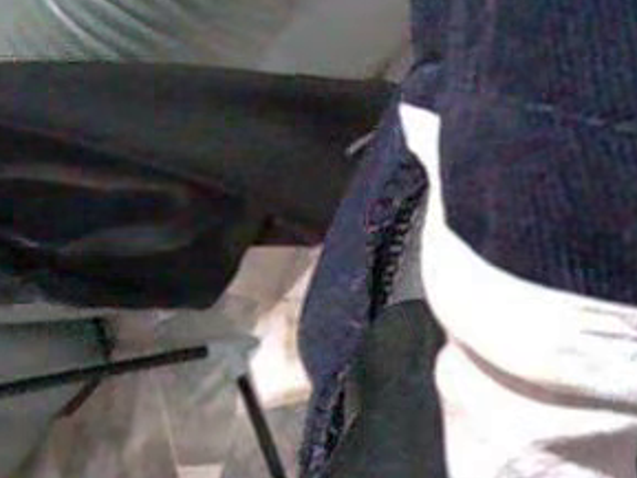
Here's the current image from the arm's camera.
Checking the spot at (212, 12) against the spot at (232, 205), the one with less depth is the spot at (232, 205).
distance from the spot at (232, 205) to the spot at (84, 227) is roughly 9 centimetres
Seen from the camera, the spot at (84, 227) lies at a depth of 57 centimetres.
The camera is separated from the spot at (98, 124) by 51 centimetres.
